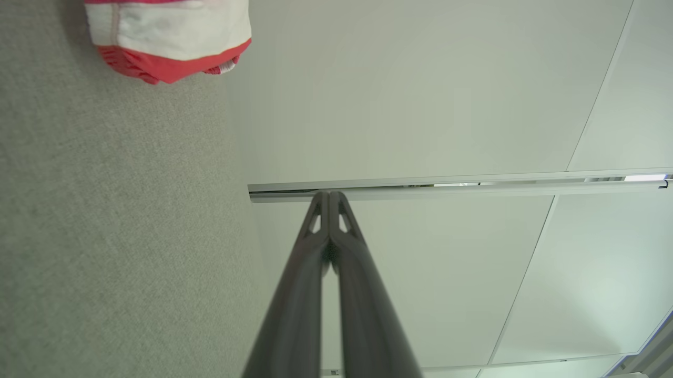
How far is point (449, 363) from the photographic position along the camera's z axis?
123.5 cm

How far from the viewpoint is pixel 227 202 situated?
1.064 ft

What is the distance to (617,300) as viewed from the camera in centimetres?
93.2

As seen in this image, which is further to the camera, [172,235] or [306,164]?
[306,164]

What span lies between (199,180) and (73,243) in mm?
129

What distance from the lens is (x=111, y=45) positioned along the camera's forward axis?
0.423 ft

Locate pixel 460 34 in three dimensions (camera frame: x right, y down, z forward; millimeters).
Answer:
(303, -355, 604)

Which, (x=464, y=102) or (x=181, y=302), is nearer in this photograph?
(x=181, y=302)

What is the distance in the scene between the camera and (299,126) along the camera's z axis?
72.3cm

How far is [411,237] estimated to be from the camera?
90.3cm

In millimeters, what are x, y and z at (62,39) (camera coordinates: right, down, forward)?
(-147, -78, 129)

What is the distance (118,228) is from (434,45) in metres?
0.697

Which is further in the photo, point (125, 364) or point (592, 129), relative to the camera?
point (592, 129)

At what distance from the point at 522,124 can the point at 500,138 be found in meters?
0.066

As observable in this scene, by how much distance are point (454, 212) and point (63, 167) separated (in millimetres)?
900

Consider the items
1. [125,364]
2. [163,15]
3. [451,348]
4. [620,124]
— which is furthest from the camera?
[451,348]

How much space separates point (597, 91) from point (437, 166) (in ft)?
1.479

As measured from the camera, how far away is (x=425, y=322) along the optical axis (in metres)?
1.107

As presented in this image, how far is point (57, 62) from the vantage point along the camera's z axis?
127mm

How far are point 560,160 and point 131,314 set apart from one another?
0.998 metres

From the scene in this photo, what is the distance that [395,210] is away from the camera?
2.812 ft

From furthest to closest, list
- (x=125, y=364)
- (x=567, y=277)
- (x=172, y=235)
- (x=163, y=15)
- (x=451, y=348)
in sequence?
(x=451, y=348) > (x=567, y=277) > (x=172, y=235) > (x=125, y=364) > (x=163, y=15)

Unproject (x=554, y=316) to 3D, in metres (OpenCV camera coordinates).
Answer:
(0.891, 0.548, 0.995)
